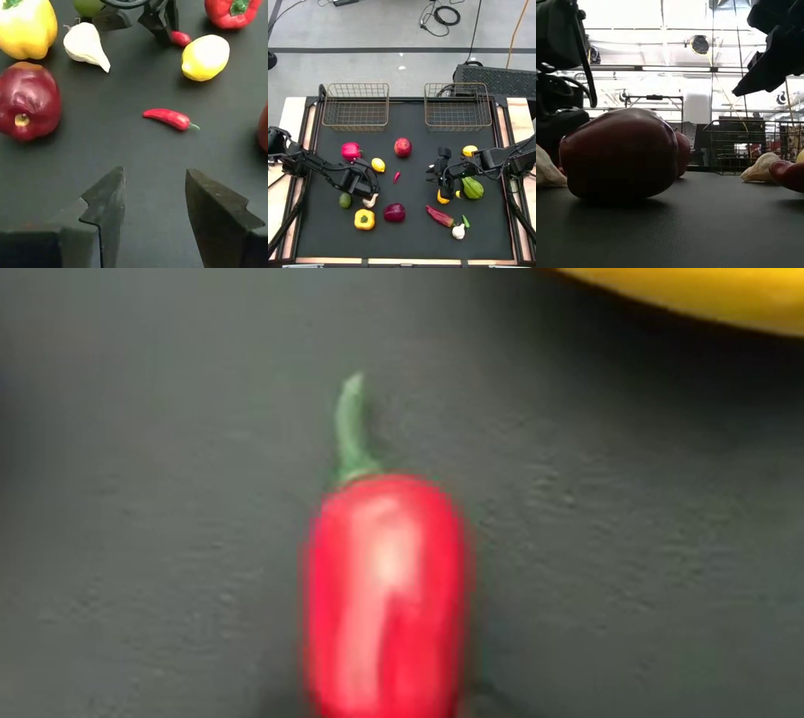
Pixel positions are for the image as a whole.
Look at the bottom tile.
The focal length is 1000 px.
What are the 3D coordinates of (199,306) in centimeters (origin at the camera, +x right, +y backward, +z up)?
(-2.3, -11.5, 2.1)

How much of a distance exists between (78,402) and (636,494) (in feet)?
0.21

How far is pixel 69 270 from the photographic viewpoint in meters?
0.12

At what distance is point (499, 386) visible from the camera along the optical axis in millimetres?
113

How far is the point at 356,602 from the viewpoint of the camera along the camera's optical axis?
0.10 meters

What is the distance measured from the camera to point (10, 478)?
0.365 ft

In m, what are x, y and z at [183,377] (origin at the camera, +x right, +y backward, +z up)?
(-0.025, -0.114, 0.013)

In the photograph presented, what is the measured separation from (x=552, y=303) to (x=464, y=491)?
23 millimetres

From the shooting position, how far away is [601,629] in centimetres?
10.8

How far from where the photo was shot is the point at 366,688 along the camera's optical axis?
9.5 cm

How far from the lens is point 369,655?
0.314ft

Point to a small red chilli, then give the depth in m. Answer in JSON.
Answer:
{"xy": [385, 666], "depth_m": 0.095}

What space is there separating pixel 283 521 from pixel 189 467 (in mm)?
12

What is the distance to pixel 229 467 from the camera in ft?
0.37
